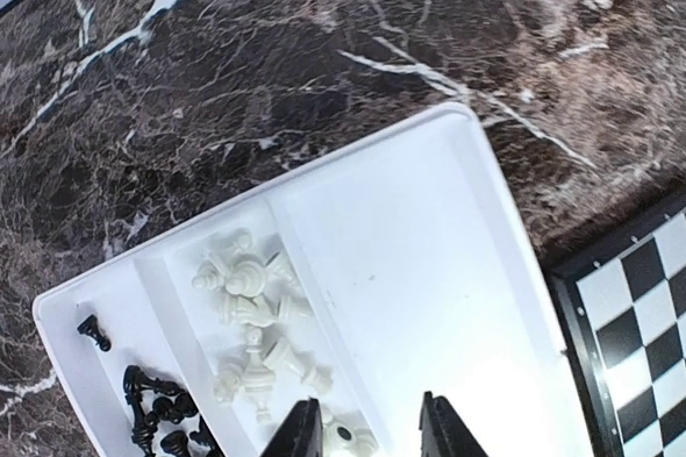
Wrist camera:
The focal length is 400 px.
From the jaws, how far left or right is the white rectangular tray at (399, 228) in inches? -> right by 0.7in
Quick one: depth of the white rectangular tray in inches? -> 8.4in
